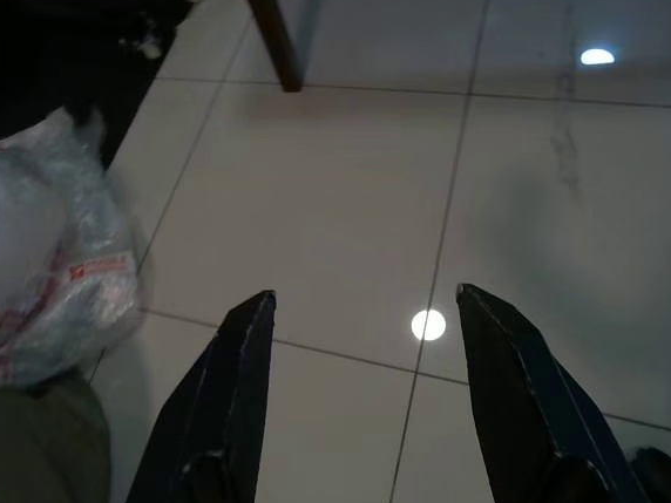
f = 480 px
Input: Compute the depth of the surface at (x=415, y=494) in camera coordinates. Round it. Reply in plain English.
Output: Looks like 0.68 m.
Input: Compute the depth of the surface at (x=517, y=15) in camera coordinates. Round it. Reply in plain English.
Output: Looks like 0.99 m.
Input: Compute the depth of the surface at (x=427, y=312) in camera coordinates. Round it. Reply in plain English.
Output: Looks like 0.78 m.
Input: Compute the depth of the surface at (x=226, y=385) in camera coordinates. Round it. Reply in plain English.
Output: Looks like 0.08 m.
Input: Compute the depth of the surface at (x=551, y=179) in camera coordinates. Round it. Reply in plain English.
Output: Looks like 0.83 m.
